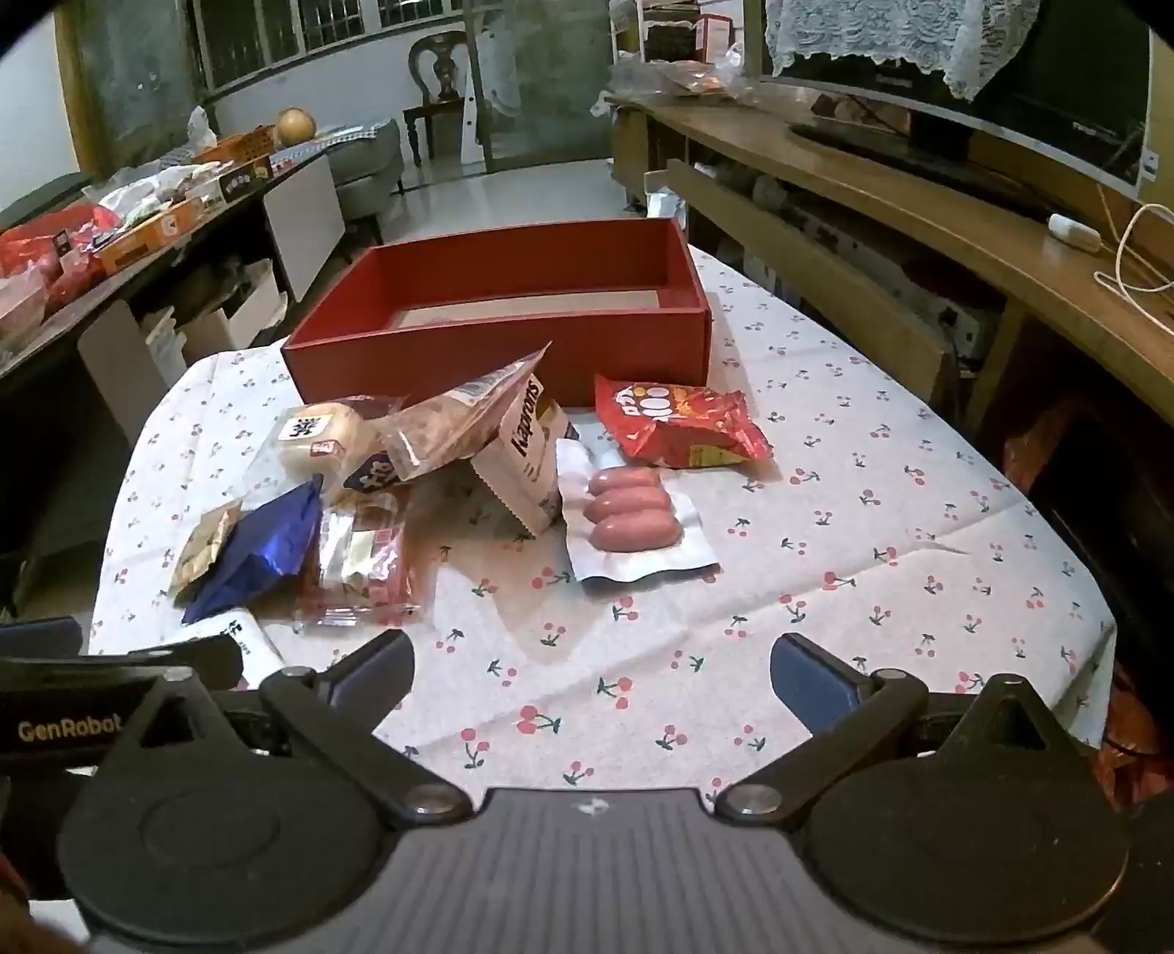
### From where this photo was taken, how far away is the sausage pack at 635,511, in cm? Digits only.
27.4

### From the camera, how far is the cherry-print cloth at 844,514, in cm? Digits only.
27.8

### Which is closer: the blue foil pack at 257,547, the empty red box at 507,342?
blue foil pack

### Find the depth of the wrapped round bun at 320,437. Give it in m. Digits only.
0.296

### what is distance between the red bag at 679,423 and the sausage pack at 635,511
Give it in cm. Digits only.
5.9

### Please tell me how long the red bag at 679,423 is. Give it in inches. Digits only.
3.8

